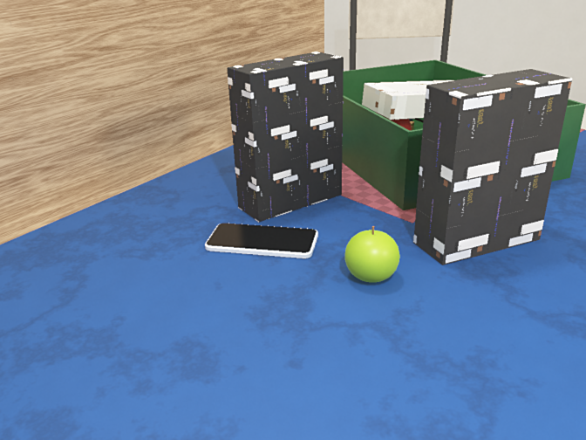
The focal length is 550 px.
direct distance the phone at (262,240)–the box at (287,132)	15.7cm.
direct distance the spot at (257,151)–the spot at (495,112)	30.3cm.
direct distance the spot at (246,243)–the spot at (516,126)	35.5cm.
direct distance the spot at (301,137)–the spot at (359,91)	41.7cm.
depth difference (the phone at (262,240) farther than the spot at (516,126))	9.9cm.
depth reading for the box at (287,132)	76.4cm.
